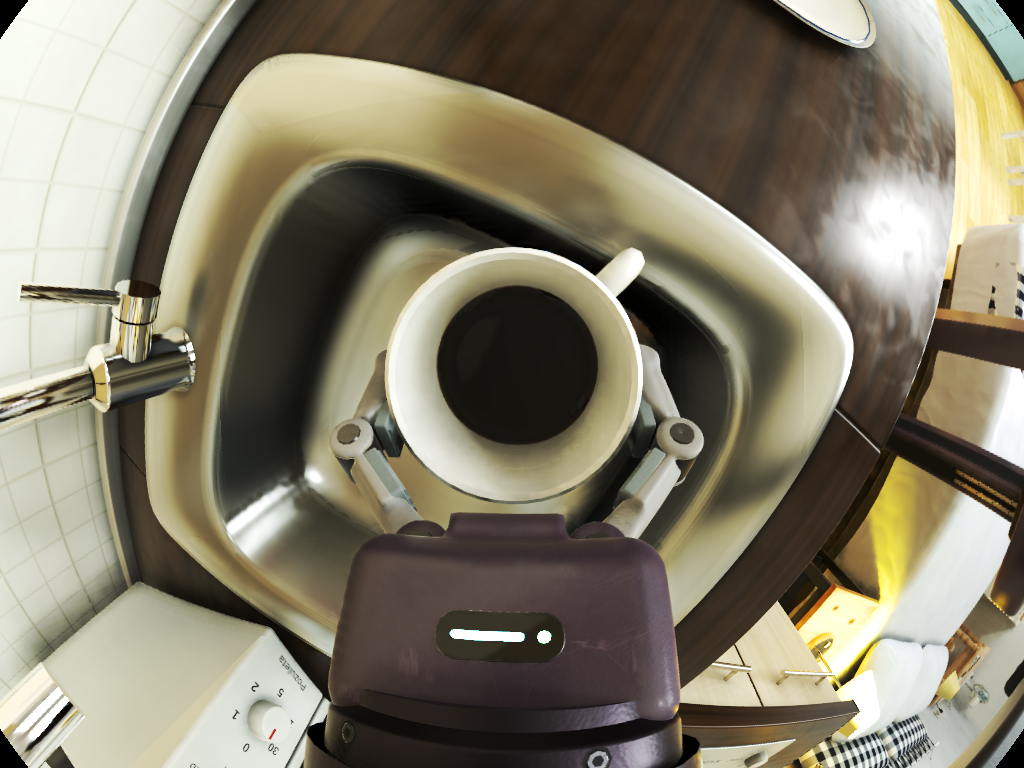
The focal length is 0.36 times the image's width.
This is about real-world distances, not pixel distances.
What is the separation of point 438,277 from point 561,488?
0.210 feet

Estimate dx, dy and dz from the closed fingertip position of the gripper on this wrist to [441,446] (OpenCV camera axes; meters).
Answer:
(-0.022, 0.024, -0.011)

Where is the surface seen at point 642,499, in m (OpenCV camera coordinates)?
(0.029, 0.025, 0.076)

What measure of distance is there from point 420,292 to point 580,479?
0.06 m

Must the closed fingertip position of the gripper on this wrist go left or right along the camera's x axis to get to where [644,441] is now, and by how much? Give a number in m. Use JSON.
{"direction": "right", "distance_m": 0.034}

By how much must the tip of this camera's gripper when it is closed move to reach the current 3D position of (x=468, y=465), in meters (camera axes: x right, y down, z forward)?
(-0.014, 0.030, -0.011)

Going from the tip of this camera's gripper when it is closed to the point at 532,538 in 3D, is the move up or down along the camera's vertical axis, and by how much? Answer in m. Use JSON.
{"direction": "down", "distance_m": 0.033}

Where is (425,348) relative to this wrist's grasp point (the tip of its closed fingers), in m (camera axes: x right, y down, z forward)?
(-0.029, -0.006, -0.005)

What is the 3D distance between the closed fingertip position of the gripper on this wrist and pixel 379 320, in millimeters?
255

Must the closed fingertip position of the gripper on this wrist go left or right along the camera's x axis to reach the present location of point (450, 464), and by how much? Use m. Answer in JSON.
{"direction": "left", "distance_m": 0.019}

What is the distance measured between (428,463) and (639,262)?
0.08 m

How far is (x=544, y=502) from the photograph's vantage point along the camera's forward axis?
35.9 cm

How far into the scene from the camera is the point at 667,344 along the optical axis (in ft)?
0.86

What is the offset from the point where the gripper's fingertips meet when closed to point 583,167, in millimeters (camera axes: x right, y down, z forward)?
(33, -99, 37)

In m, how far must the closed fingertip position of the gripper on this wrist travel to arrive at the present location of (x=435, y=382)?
0.03

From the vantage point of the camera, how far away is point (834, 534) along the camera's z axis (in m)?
1.13

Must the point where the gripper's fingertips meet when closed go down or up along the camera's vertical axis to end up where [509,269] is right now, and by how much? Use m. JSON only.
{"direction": "up", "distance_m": 0.026}

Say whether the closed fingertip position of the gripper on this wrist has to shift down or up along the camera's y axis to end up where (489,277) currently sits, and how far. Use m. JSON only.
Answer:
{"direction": "up", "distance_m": 0.026}

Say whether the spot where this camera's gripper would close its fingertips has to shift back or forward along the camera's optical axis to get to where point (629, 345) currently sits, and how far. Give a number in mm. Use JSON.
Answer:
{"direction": "back", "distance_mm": 29}

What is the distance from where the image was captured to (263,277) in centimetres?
20.1
